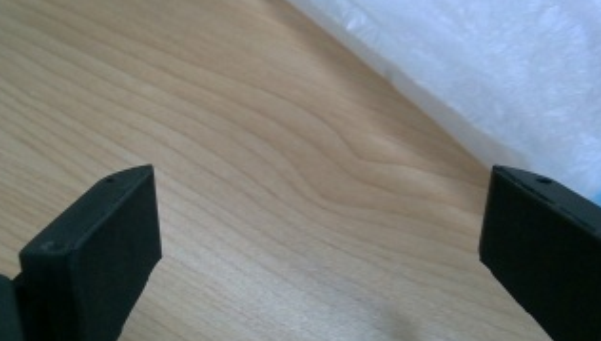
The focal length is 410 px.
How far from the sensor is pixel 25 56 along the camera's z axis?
0.194 metres

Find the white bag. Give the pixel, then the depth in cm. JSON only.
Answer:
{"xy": [497, 40], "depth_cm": 22.1}

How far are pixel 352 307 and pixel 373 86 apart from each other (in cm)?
10.5

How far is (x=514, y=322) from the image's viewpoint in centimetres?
13.4

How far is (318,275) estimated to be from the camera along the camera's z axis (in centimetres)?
13.8

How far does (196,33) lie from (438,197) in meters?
0.144

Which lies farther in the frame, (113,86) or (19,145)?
(113,86)

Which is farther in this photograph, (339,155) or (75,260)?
(339,155)

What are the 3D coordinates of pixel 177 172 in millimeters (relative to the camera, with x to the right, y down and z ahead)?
(-48, 1, 159)

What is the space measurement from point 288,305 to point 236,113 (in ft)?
0.285

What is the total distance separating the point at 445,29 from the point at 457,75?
0.123 feet

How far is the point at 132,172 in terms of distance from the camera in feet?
0.301

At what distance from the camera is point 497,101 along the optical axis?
7.58 inches

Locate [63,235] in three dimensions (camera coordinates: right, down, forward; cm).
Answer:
(-3.9, 1.1, 6.6)

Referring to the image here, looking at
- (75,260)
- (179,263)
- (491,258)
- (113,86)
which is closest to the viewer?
(75,260)

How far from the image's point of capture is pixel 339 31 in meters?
0.220

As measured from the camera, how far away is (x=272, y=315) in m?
0.130

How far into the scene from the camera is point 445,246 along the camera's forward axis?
0.148m
